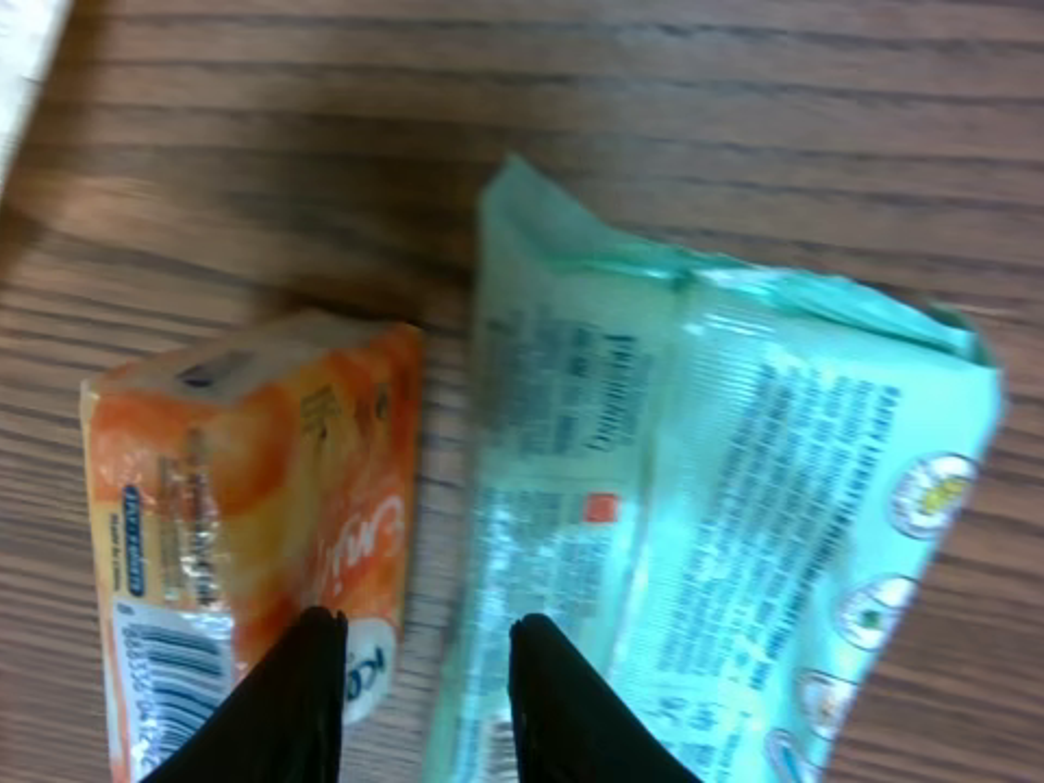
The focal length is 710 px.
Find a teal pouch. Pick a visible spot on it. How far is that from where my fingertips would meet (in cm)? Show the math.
Where the fingertips would meet: at (432, 647), depth ≈ 9.5 cm
Teal pouch: at (723, 547), depth ≈ 10.9 cm
Forward = object depth - fingertip depth = 10.9 - 9.5 = 1.4 cm
Right of the fingertips ≈ 4.5 cm
Down from the fingertips ≈ -1.0 cm
Straight-line distance = sqrt(forward^2 + right^2 + down^2) = sqrt(1.4^2 + 4.5^2 + (-1.0)^2) = 4.8 cm
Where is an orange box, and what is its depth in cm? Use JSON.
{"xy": [255, 512], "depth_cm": 8.4}
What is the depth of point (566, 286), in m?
0.098
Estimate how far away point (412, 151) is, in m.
0.119
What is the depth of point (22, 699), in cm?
16.3
